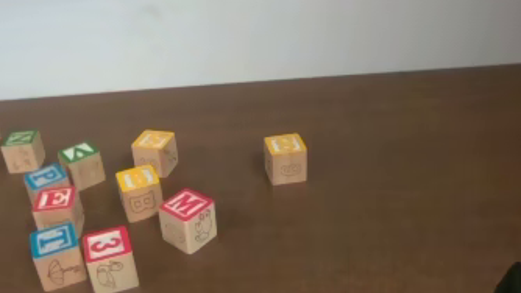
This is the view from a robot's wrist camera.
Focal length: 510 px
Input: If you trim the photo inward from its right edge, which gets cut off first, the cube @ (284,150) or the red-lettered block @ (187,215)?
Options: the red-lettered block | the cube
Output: the cube
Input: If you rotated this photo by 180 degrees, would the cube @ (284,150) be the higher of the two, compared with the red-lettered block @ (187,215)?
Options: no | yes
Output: no
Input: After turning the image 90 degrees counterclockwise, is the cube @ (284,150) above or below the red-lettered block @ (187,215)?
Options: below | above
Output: above
